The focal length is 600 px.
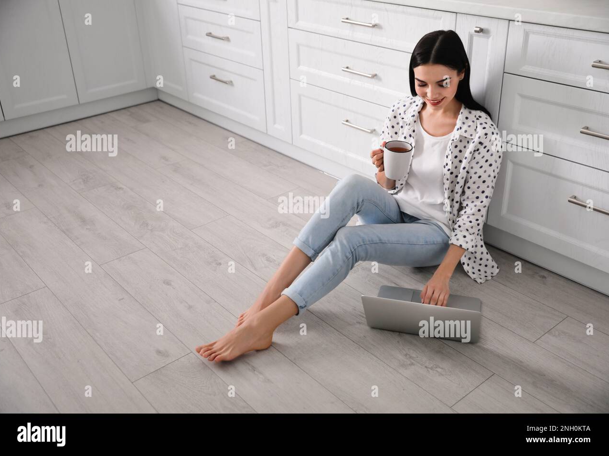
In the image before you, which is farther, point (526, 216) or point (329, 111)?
point (329, 111)

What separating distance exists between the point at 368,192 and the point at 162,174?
1.28 m

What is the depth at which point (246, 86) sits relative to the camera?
2966mm

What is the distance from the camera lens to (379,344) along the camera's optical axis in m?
1.69

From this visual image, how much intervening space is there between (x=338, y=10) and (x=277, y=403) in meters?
1.52

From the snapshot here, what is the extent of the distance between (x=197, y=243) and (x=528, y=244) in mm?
1165

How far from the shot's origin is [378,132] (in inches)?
92.4

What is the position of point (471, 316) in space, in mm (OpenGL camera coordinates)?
(439, -232, -1588)

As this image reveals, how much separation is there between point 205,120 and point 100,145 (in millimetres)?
598

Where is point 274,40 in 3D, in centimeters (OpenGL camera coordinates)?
(-13, 83, -267)

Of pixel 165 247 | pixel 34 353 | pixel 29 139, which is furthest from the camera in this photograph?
pixel 29 139

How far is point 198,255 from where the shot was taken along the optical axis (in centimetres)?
215

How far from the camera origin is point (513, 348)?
5.47ft

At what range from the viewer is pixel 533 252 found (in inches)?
79.8

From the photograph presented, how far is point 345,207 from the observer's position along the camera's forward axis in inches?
70.6

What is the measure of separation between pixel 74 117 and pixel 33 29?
529mm

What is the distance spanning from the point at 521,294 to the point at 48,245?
65.8 inches

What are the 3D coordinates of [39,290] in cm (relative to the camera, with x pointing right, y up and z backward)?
(-87, -21, -197)

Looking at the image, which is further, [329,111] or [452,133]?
[329,111]

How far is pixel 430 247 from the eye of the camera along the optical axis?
181 cm

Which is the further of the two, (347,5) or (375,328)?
(347,5)

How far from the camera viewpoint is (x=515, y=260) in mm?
2069

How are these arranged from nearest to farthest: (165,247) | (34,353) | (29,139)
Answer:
(34,353) < (165,247) < (29,139)
